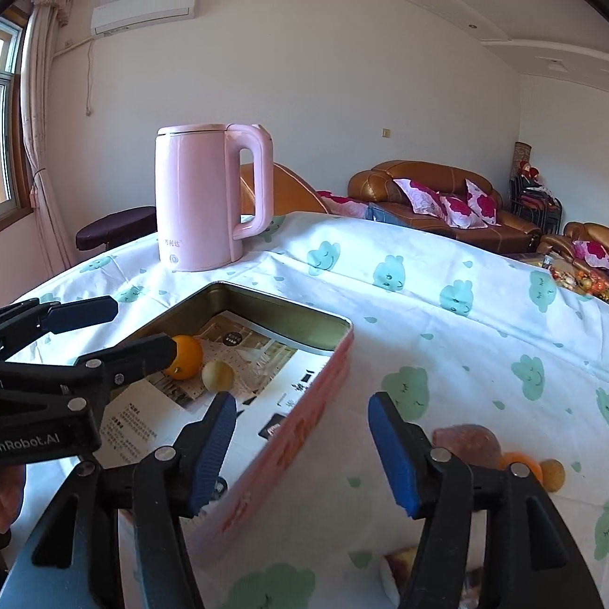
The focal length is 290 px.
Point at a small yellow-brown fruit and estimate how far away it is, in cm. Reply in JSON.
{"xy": [217, 377], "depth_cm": 20.7}
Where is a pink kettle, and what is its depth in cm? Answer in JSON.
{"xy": [202, 231], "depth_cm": 37.6}
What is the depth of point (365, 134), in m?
2.113
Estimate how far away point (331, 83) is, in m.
1.761
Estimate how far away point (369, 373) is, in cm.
23.7
